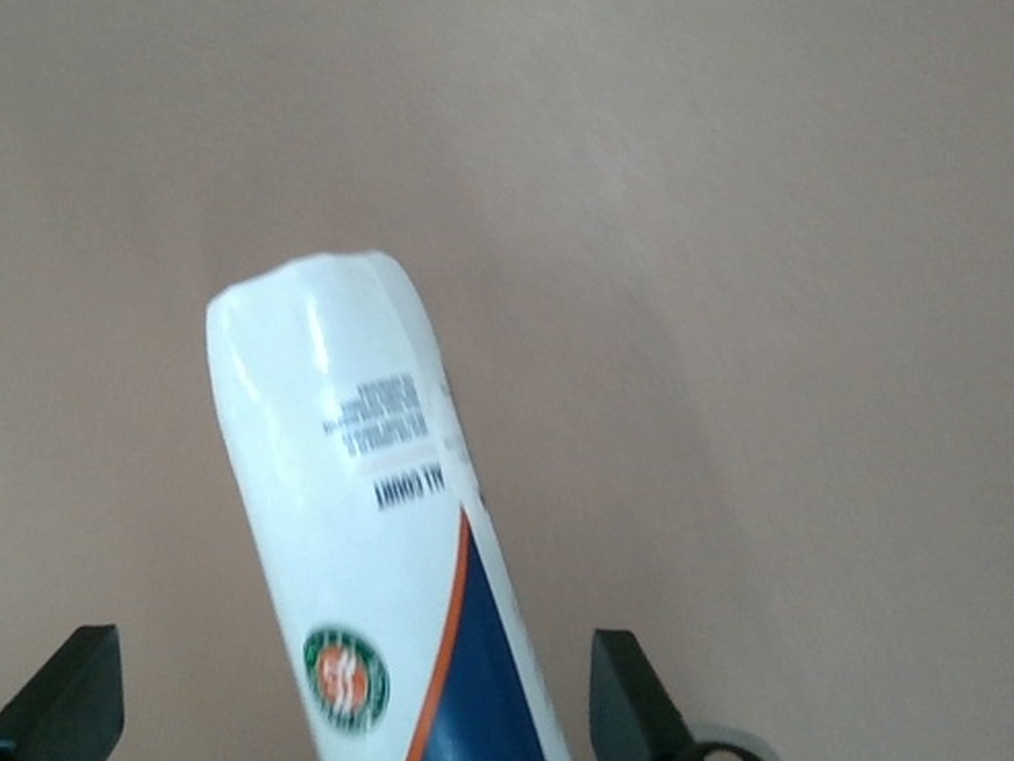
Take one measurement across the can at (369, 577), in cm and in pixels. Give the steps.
True size ≈ 6.9 cm
Edges: (275, 608), (496, 536)
Apparent size = sqrt((496 - 275)^2 + (608 - 536)^2) = 232 px
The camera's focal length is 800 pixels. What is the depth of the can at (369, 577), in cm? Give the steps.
Distance from the camera = focal length * true size / apparent size = 800 * 6.9 / 232 = 23.8 cm
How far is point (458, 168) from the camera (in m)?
0.29
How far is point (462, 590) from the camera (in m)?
0.23
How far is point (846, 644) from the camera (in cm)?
26.2
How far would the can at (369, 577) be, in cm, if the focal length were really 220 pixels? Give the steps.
Distance from the camera = focal length * true size / apparent size = 220 * 6.9 / 232 = 6.5 cm
